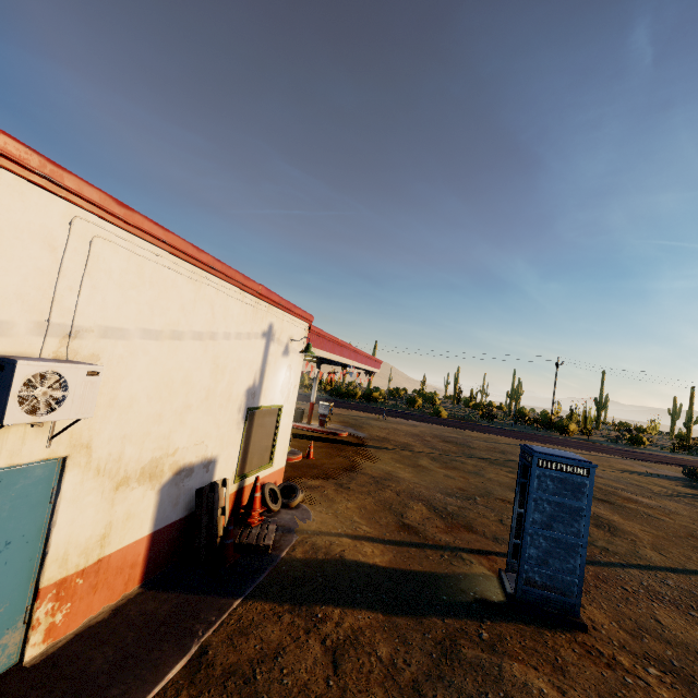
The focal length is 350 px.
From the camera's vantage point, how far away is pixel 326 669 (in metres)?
4.25

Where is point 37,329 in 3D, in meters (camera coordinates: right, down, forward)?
(-3.00, -0.18, 3.37)

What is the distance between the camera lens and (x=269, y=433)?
8.66m

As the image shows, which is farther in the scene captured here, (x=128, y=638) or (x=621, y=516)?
(x=621, y=516)

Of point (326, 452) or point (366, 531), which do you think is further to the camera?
point (326, 452)

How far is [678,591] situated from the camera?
297 inches

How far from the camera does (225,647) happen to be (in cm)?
432

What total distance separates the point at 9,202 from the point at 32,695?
15.2 ft

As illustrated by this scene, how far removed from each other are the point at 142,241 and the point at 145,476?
3.19 metres

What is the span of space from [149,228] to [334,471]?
34.4ft

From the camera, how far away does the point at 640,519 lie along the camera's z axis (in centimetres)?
1221

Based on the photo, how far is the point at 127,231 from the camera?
412 cm

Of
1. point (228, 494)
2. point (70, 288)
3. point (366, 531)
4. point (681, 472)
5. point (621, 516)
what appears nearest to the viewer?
point (70, 288)

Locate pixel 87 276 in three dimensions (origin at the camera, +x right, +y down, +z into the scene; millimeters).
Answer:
(-2811, -781, 3756)

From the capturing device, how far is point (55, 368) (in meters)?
3.17

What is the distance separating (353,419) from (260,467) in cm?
1859

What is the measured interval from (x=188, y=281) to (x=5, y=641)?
4434mm

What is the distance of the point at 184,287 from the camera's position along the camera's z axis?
5145 mm

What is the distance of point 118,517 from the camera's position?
4570 mm

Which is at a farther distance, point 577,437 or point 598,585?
point 577,437

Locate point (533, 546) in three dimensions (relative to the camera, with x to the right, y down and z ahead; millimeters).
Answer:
(3228, 3456, 6094)

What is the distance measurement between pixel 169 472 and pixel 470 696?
4.92m

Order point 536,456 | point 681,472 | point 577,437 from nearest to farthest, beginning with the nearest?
point 536,456 < point 681,472 < point 577,437
